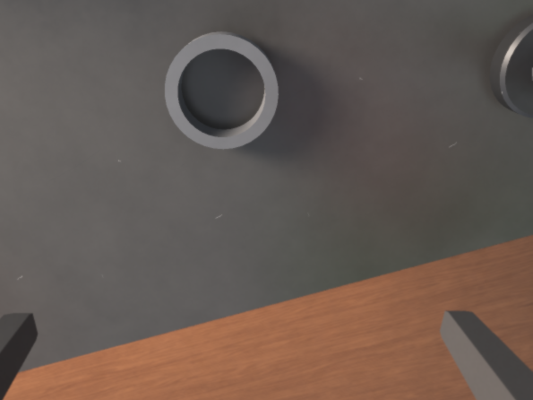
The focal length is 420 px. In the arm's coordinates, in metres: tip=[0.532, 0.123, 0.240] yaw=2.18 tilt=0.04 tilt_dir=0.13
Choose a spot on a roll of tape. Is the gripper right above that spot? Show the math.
Roll of tape: at (196, 126)
Spot straight below the gripper: (246, 81)
Gap right in the picture ≈ -0.045 m
Gap up in the picture ≈ -0.037 m
Picture right, in the arm's axes = (cos(yaw), sin(yaw)) = (cos(2.18), sin(2.18)) = (-0.572, 0.820)
Picture up, in the arm's axes = (-sin(yaw), cos(yaw)) = (-0.820, -0.572)
Move = gap right × picture right + gap up × picture up = -0.045 × (-0.572, 0.820) + (-0.037) × (-0.820, -0.572) = (0.056, -0.016) m
Goal = tip + move = (0.532, 0.123) + (0.056, -0.016) = (0.588, 0.107) m
Distance to move = √(0.056² + (-0.016)²) = 0.058 m
Lined up (within 0.02 m)? 0.058 ≥ 0.02, so no
